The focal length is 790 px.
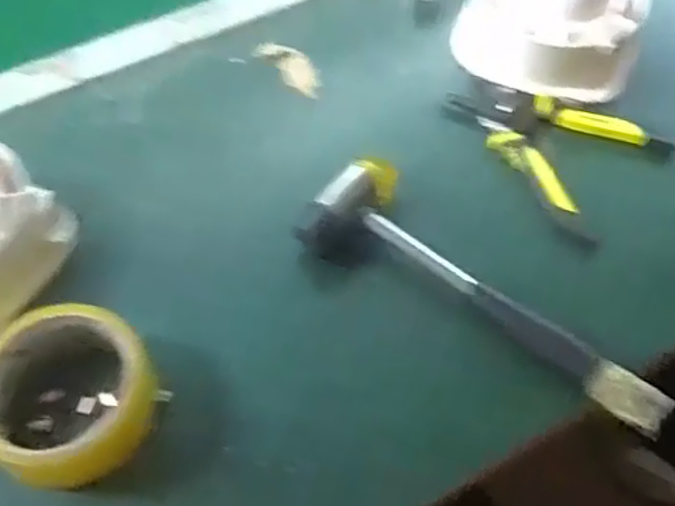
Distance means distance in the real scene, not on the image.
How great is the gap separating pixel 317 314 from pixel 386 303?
45 millimetres

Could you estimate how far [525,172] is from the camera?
55.1cm

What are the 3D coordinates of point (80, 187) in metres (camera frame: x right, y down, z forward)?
(-0.185, -0.048, 0.588)

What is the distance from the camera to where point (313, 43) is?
64.3cm

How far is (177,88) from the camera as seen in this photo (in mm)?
630

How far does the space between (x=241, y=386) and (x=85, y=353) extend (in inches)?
3.86

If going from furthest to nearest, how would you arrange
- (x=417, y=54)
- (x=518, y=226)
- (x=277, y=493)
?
(x=417, y=54) → (x=518, y=226) → (x=277, y=493)

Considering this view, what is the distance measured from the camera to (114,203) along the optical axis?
580 millimetres

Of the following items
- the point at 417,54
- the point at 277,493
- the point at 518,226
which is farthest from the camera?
the point at 417,54

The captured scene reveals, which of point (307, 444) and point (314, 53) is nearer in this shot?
point (307, 444)

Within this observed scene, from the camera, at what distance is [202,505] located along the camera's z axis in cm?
46.8

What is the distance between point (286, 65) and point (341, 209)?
168 millimetres

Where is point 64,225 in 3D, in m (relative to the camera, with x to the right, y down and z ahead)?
(-0.181, -0.019, 0.545)

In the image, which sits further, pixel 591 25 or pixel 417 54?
pixel 417 54

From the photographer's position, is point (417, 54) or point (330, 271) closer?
point (330, 271)

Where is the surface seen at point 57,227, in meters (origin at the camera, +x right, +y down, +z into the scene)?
(-0.184, -0.017, 0.541)

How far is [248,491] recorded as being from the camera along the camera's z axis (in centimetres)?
47.8

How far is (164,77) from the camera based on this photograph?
0.637 meters

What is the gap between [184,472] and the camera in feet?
1.550

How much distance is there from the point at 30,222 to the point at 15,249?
19mm

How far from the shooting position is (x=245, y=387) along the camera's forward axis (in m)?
0.494

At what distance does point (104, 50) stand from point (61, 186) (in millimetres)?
131

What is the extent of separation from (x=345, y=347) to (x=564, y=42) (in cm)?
27.4
